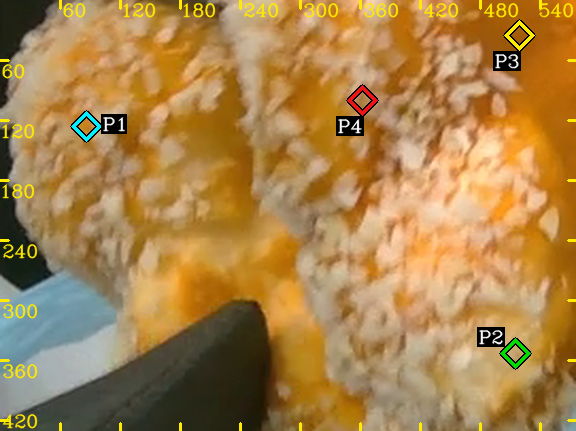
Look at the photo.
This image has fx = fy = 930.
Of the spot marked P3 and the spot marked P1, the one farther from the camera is the spot marked P1.
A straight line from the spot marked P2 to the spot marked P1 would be 3in long.
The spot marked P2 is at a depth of 4in.
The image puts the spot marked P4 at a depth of 4in.
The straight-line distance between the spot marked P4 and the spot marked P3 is 1in.
